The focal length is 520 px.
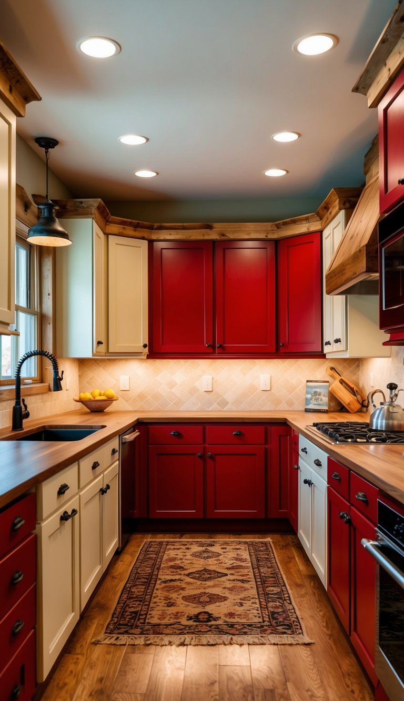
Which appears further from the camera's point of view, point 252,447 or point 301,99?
point 252,447

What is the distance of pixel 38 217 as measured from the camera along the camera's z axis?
11.6 feet

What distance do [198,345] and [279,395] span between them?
0.83 m

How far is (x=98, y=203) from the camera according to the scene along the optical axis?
12.3 ft

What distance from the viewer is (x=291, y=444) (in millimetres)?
3746

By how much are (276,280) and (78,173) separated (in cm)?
174

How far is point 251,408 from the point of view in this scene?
4.43m

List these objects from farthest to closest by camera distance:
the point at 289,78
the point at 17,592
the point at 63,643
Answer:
the point at 289,78 > the point at 63,643 > the point at 17,592

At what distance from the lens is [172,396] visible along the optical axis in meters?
4.45

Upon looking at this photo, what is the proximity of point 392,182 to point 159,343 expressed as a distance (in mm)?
2495

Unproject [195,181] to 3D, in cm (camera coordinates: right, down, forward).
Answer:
(-5, -129, 400)

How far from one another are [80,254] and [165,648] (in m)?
2.59

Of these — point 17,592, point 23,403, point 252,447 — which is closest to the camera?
point 17,592

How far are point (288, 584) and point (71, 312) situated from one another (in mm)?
2307

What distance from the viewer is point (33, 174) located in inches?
135

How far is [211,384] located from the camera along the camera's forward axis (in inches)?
175

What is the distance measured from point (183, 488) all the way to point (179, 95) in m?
2.65

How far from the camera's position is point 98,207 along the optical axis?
3.77 meters

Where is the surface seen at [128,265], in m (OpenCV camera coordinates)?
(-0.59, -0.68, 4.19)

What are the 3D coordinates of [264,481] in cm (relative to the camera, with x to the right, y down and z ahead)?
(47, 98, 392)

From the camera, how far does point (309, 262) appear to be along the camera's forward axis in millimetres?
4113

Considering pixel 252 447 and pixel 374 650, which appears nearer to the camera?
pixel 374 650

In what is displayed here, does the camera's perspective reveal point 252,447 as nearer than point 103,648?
No
